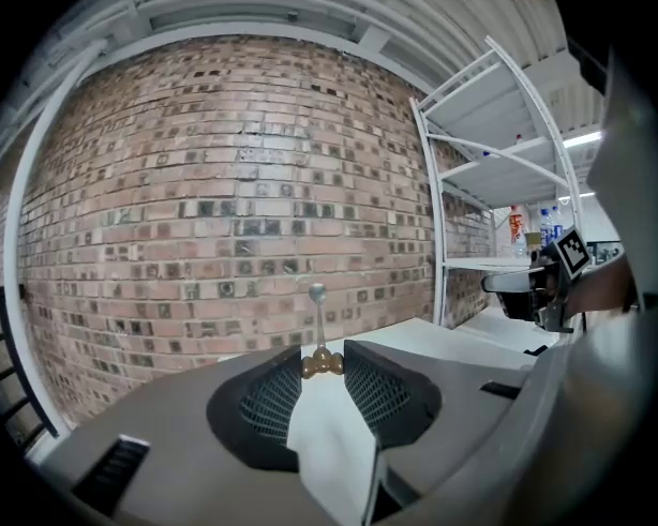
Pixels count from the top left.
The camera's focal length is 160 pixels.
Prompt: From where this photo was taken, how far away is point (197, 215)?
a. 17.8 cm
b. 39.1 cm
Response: b

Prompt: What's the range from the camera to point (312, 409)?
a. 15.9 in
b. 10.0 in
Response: b

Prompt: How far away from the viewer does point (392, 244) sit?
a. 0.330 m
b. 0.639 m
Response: b

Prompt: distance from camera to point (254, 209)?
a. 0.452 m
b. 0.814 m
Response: a

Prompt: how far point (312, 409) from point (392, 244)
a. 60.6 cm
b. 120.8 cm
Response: a

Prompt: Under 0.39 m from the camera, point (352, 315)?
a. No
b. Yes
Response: a

